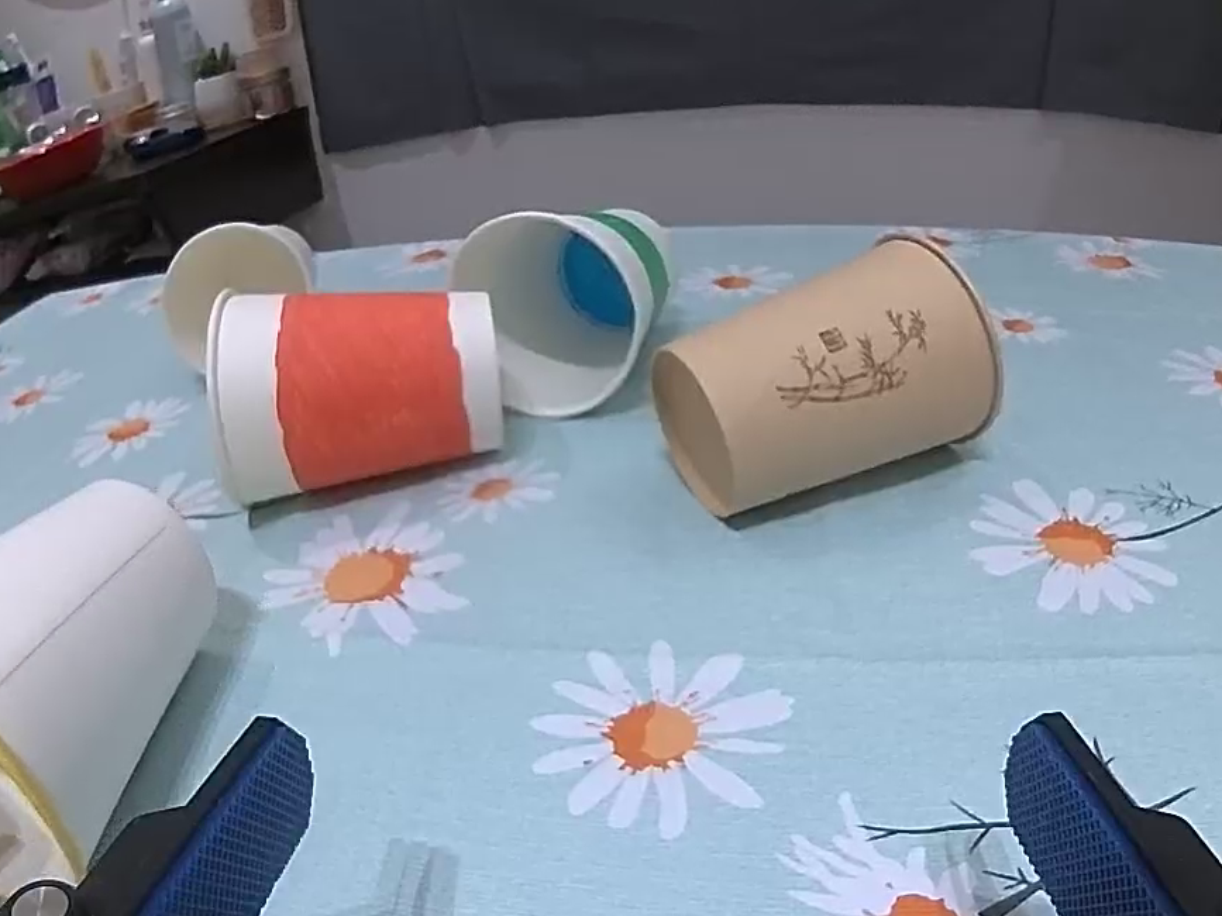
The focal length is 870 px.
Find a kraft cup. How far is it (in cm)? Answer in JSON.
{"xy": [873, 361], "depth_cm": 22.7}
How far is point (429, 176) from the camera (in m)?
1.057
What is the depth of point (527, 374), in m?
0.335
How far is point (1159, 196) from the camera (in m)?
0.893
